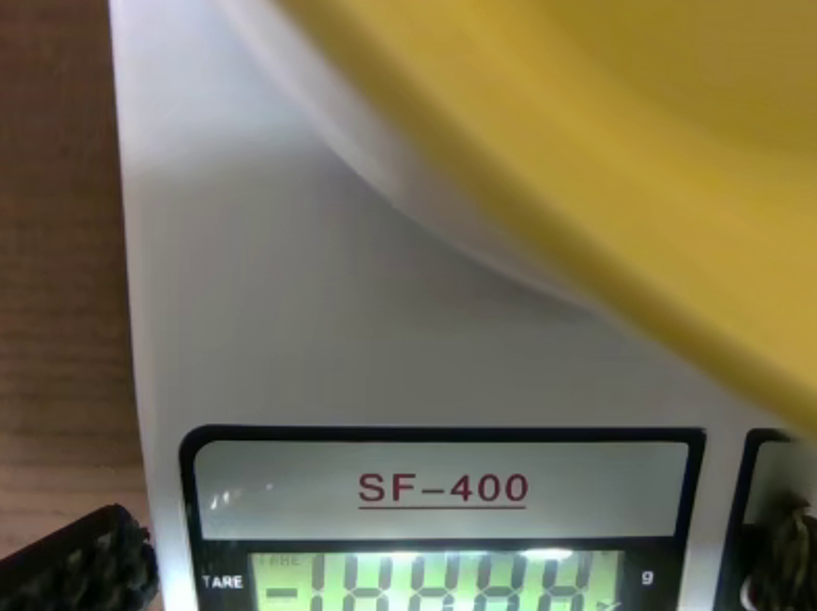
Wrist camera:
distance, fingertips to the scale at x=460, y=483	1.4 centimetres
